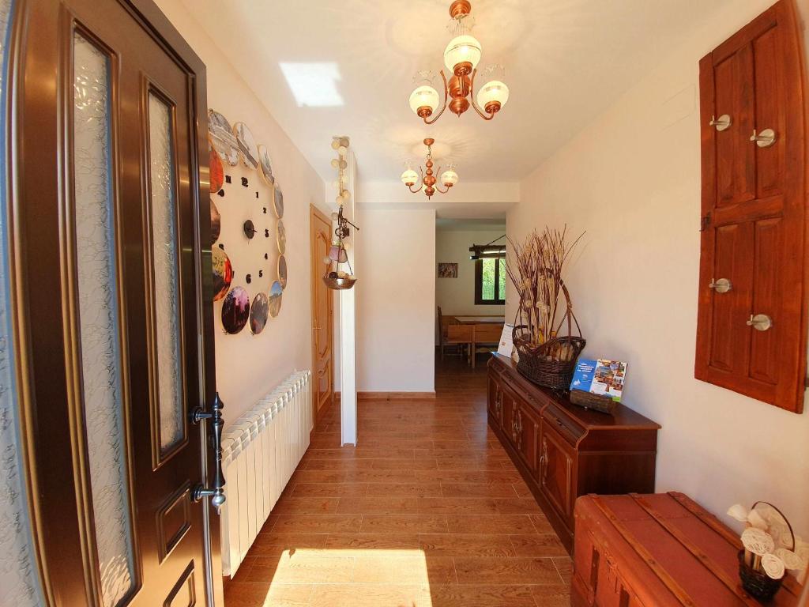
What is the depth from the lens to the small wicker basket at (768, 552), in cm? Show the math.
Opposite edges: (759, 501), (768, 604)
True size parallel to the image plane ≈ 32.0 cm
Size in the image = √((768 - 759)² + (604 - 501)²) = 103 px
Focal length ≈ 310 px
Depth = focal length · true size / size in the image = 310 · 32.0 / 103 = 96.3 cm
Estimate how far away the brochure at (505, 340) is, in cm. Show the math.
Opposite edges: (510, 324), (503, 356)
True size parallel to the image plane ≈ 33.6 cm
Size in the image = √((510 - 503)² + (356 - 324)²) = 33 px
Depth = focal length · true size / size in the image = 310 · 33.6 / 33 = 315.6 cm
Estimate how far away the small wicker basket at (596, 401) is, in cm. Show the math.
Opposite edges: (569, 395), (615, 407)
True size parallel to the image plane ≈ 28.0 cm
Size in the image = √((615 - 569)² + (407 - 395)²) = 48 px
Depth = focal length · true size / size in the image = 310 · 28.0 / 48 = 180.8 cm
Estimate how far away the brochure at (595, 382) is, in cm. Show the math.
Opposite edges: (573, 371), (624, 384)
True size parallel to the image plane ≈ 32.4 cm
Size in the image = √((624 - 573)² + (384 - 371)²) = 53 px
Depth = focal length · true size / size in the image = 310 · 32.4 / 53 = 189.5 cm
